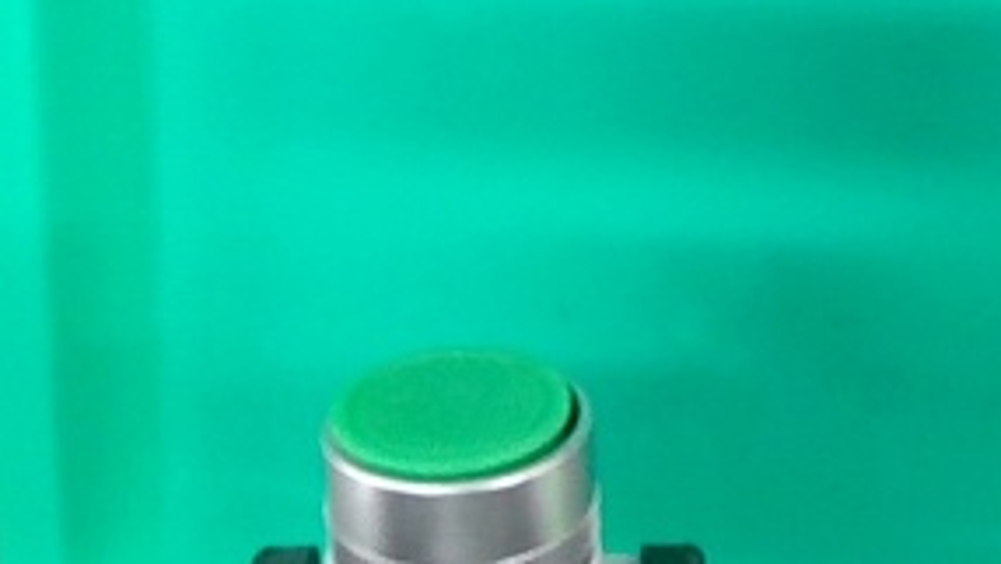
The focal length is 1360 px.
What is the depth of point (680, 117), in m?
0.26
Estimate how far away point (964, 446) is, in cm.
27.8
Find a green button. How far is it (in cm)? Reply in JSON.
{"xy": [460, 415], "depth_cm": 13.3}
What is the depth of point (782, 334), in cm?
27.4
